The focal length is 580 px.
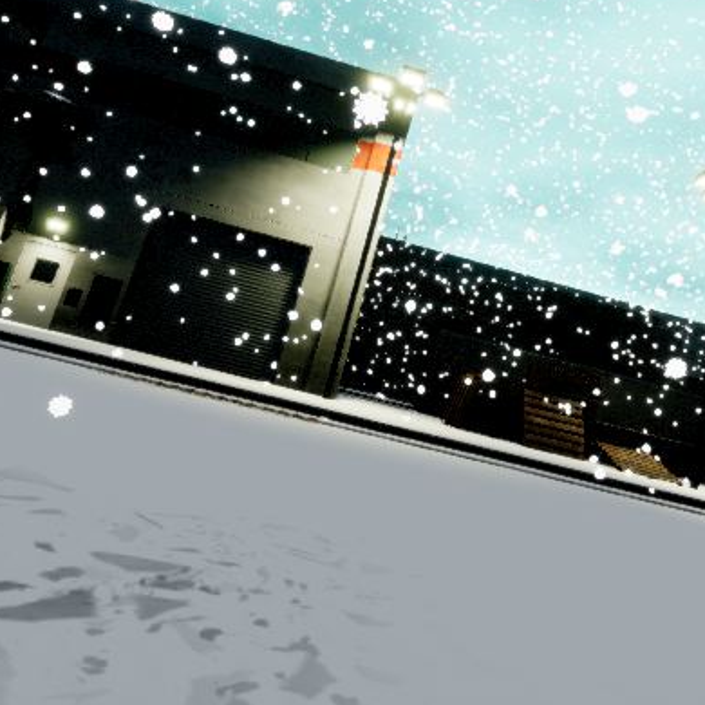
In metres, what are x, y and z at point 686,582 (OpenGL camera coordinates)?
(2.84, -1.93, -4.95)

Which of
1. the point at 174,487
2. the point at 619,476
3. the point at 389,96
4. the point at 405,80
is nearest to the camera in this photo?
the point at 174,487

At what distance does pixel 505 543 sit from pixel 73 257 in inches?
689

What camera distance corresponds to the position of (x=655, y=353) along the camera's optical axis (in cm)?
3264

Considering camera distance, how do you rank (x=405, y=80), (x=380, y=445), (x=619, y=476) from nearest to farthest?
1. (x=380, y=445)
2. (x=619, y=476)
3. (x=405, y=80)

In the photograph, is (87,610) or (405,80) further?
(405,80)

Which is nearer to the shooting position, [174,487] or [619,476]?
[174,487]

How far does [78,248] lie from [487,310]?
69.8 feet

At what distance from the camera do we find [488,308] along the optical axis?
107ft

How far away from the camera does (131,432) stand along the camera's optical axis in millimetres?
5917

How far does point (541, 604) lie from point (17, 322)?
17443 millimetres

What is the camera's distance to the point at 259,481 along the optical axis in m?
5.01

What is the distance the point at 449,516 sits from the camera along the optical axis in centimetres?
541

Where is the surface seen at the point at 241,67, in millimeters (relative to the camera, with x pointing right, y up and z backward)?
(-3733, 9660, -18897)

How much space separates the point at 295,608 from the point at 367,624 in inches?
12.2

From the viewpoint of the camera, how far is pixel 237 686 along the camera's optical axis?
199 centimetres

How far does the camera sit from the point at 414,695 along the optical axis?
2.15 meters

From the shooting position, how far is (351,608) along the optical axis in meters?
2.79

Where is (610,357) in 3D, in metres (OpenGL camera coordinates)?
(13.98, -0.21, -30.21)

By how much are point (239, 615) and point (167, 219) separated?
18207 millimetres

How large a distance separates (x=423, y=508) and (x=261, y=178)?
15557 mm

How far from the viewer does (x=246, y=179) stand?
18777 millimetres

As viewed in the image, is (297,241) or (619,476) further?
(297,241)
